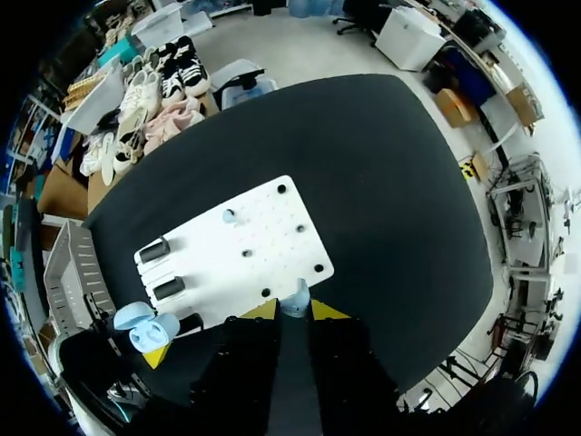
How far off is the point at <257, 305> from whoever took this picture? 25.0cm
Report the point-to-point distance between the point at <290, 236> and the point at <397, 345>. 28.3cm
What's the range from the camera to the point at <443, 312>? 27.8cm
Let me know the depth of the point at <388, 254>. 27.6cm
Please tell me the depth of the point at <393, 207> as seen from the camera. 28.2cm
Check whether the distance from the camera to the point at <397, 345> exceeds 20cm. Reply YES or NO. YES
